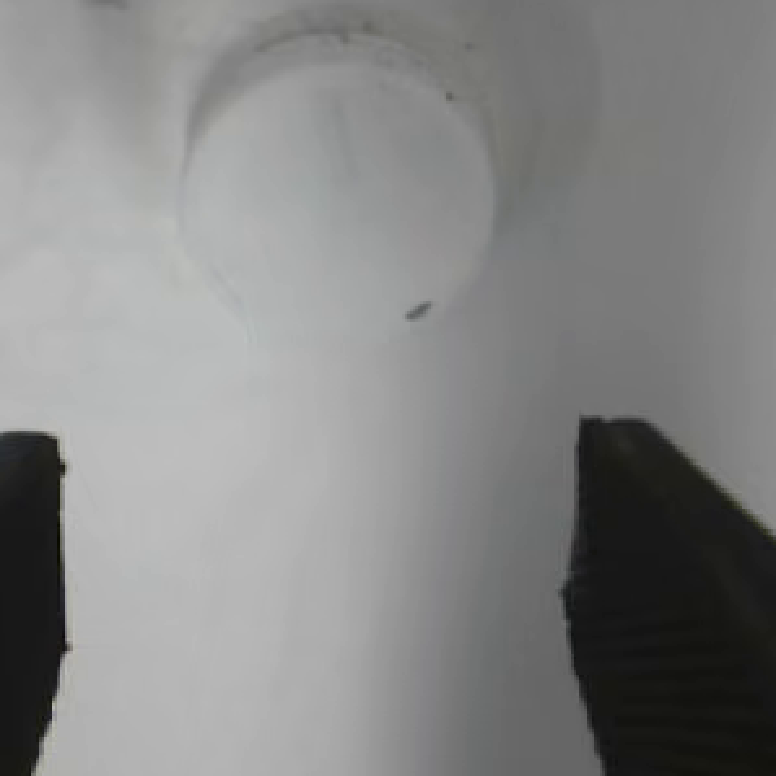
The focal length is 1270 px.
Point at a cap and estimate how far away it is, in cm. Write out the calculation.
Pixel: (336, 185)
Edge pixels: (182, 171), (502, 171)
Apparent size = 502 - 182 = 320 px
Real size ≈ 3.9 cm
Depth = focal length · real size / apparent size = 1270 · 3.9 / 320 = 15.5 cm
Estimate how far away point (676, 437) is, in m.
0.178
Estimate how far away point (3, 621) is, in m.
0.100
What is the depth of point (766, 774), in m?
0.076
